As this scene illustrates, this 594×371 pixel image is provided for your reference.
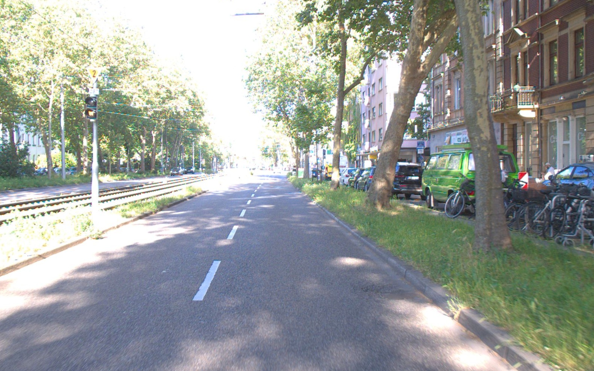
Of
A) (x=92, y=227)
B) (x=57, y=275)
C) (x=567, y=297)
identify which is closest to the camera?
(x=567, y=297)

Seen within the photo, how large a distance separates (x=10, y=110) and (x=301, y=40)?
2891 cm

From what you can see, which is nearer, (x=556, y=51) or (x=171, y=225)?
(x=171, y=225)

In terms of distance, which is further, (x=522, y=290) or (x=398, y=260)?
(x=398, y=260)

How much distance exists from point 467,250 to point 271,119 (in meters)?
64.5

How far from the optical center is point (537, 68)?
30395 mm

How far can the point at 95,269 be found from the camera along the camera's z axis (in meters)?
8.86

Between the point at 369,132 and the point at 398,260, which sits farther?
the point at 369,132

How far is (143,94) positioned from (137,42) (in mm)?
7331

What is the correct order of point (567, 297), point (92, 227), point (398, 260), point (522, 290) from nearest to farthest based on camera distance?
point (567, 297)
point (522, 290)
point (398, 260)
point (92, 227)

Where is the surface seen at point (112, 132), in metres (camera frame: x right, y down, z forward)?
(-22.60, -6.17, 73.53)

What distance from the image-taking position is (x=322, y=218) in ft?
59.3

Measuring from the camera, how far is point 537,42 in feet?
98.8

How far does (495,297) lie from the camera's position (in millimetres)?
6330

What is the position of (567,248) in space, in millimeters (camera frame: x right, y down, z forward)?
(4009, 893, 9073)

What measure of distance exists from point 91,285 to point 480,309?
472 centimetres

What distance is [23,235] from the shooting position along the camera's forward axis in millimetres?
10245

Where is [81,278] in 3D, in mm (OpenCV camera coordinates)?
(-2924, 1197, 8164)

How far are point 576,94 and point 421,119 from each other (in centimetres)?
2907

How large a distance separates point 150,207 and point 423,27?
10070 mm

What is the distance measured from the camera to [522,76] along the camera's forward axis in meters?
32.2

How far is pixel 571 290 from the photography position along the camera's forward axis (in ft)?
20.7

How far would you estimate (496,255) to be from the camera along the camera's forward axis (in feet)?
27.8
